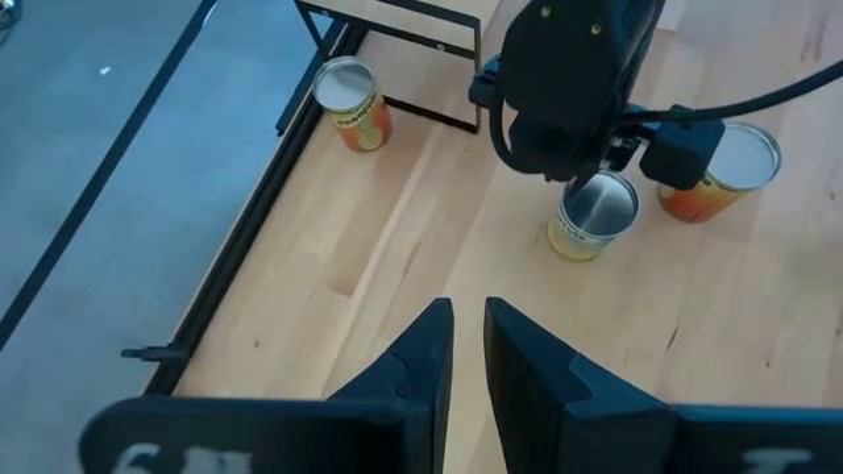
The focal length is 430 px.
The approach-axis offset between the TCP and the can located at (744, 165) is 28.7 centimetres.
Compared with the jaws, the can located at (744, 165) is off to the right.
